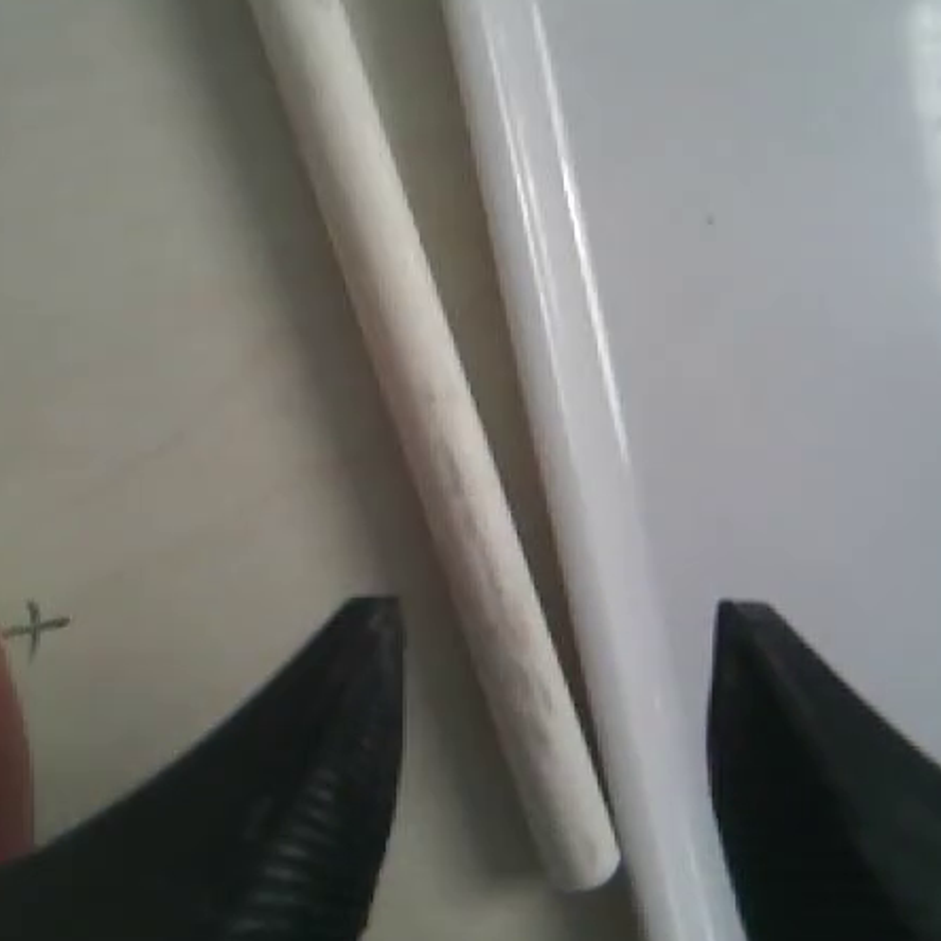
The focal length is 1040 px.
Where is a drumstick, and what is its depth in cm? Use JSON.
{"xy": [418, 361], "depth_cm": 17.1}
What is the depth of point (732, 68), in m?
0.193
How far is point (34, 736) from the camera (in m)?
0.165
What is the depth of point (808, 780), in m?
0.084
